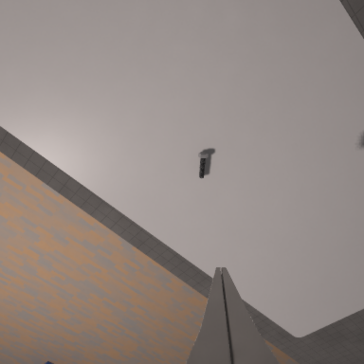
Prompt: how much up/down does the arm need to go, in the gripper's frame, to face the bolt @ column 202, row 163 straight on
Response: up 1.3 inches

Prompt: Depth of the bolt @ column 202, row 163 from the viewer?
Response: approximately 9.0 inches

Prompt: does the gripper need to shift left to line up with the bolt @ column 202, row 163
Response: yes

